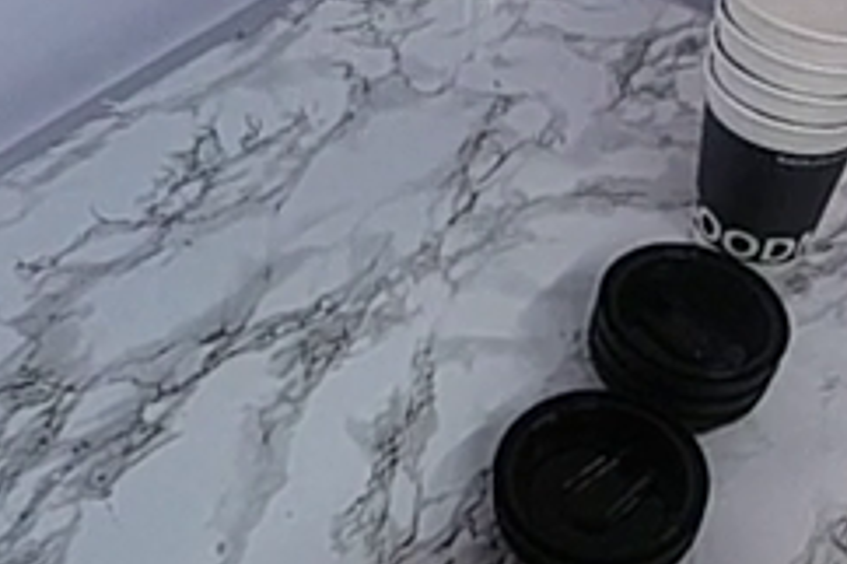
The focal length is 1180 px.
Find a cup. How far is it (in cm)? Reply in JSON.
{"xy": [771, 173], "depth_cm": 54.5}
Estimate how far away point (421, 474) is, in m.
0.524
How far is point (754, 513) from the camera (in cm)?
51.7
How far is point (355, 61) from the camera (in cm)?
72.1
